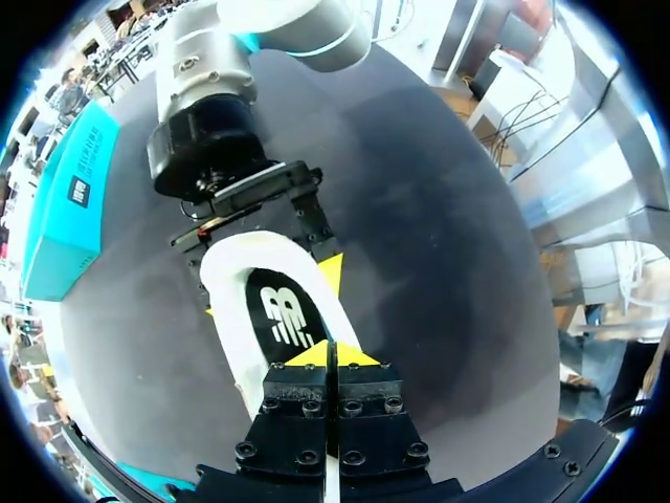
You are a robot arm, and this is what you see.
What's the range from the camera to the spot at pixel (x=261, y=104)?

About 26.5 cm.

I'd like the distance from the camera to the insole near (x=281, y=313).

About 16.9 cm.

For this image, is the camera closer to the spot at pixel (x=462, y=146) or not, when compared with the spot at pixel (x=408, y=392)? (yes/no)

No.

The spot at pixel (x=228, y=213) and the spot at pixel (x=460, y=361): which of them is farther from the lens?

The spot at pixel (x=460, y=361).

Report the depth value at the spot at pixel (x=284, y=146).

About 24.7 cm.

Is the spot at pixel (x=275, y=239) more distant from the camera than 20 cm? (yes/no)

No.

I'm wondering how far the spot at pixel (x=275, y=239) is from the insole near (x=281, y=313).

About 7.8 cm.

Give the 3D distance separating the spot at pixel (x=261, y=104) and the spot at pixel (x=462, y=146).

About 30.5 cm.

